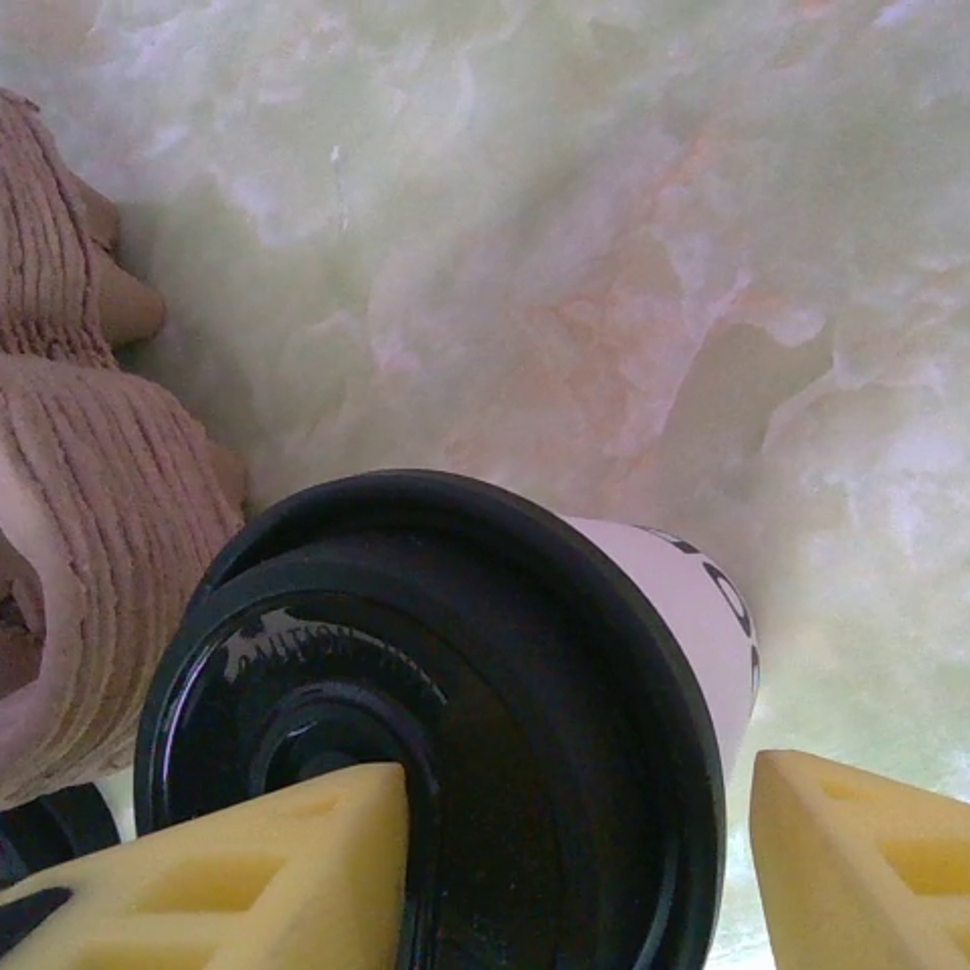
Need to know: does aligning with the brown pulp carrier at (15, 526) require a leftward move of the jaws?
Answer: yep
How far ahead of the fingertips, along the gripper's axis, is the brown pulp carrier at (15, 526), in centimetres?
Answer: 7.9 cm
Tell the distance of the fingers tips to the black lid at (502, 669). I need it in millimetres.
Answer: 20 mm
